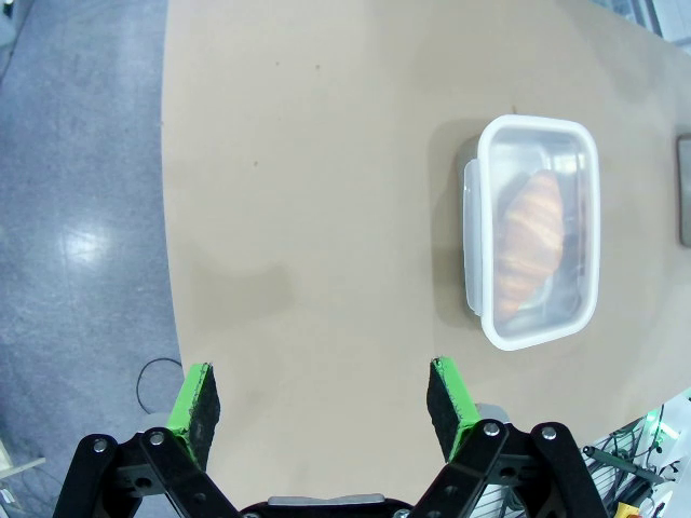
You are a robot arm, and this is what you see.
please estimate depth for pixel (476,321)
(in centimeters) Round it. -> 36 centimeters
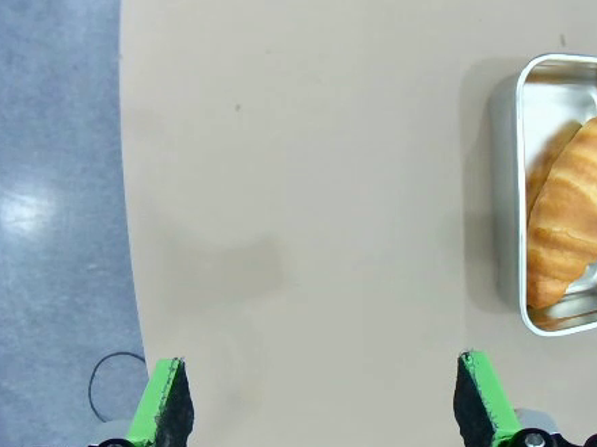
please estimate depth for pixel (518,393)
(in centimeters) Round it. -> 36 centimeters
